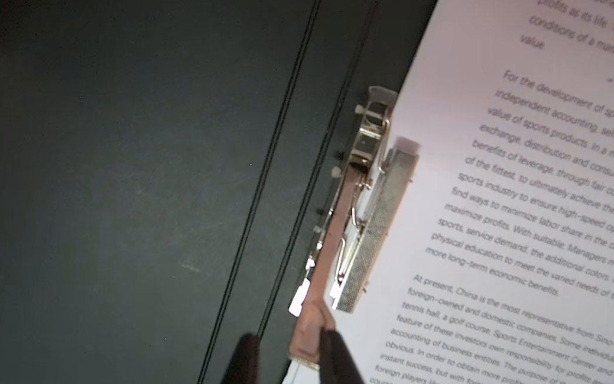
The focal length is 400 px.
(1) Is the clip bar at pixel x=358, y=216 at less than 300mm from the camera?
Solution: Yep
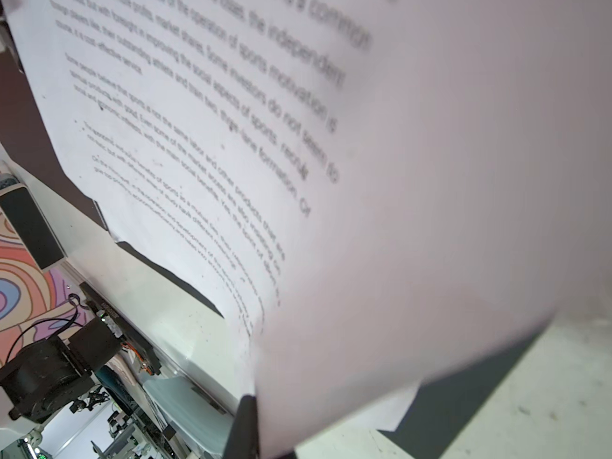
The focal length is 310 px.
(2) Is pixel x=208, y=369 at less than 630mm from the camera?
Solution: Yep
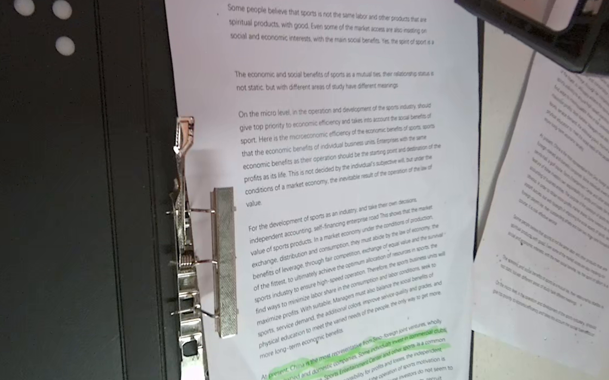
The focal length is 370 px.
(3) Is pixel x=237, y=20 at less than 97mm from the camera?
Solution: Nope
